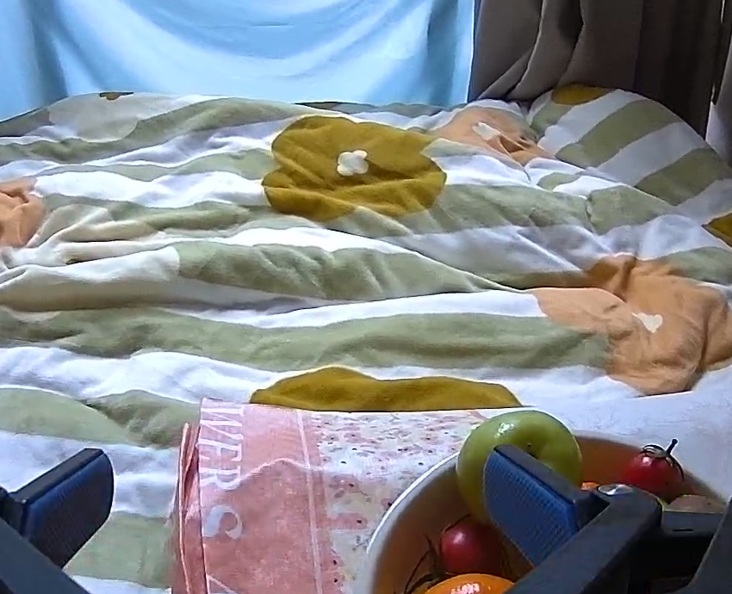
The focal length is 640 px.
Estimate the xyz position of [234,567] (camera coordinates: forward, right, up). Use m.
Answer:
(0.262, -0.056, -0.120)

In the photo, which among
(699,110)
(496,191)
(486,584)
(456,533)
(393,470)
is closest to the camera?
(486,584)

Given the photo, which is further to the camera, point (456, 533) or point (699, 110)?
point (699, 110)

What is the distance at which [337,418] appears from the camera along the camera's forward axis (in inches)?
14.93

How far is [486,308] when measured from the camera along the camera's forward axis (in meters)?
0.71

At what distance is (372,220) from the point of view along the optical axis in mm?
850

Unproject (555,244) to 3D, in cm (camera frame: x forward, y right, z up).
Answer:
(82.1, 25.0, 7.0)

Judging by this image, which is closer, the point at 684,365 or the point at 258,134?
the point at 684,365

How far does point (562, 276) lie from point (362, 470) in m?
0.55

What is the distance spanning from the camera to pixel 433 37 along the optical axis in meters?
1.42

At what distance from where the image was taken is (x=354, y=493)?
1.007 ft

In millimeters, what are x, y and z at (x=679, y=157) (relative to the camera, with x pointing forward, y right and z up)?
(1044, 572, 251)

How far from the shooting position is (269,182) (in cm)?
91.6

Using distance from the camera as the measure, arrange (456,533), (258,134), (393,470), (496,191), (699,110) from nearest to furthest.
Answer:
1. (456,533)
2. (393,470)
3. (496,191)
4. (258,134)
5. (699,110)

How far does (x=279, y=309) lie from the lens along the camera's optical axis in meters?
0.73

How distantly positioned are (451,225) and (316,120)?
320mm

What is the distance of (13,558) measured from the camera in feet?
0.24

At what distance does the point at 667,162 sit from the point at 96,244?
3.114 feet

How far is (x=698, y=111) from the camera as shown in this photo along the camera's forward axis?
4.447 feet

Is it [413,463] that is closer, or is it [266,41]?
[413,463]

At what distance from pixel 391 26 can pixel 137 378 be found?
108.0cm

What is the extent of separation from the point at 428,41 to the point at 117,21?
71.4cm

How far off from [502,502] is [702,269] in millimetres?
794
